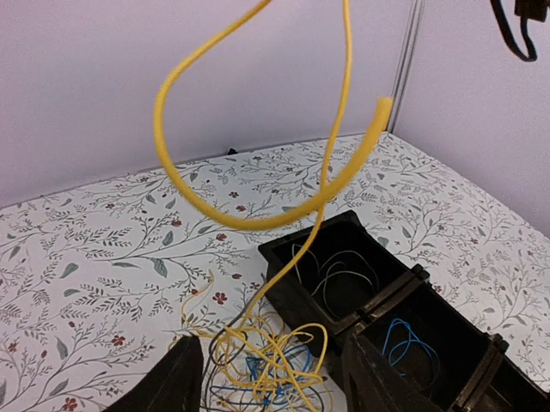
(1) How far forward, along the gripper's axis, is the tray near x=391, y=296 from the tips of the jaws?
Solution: approx. 12.9 centimeters
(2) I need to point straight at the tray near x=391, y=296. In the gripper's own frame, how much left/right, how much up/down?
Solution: right: 11.3 centimeters; down: 10.4 centimeters
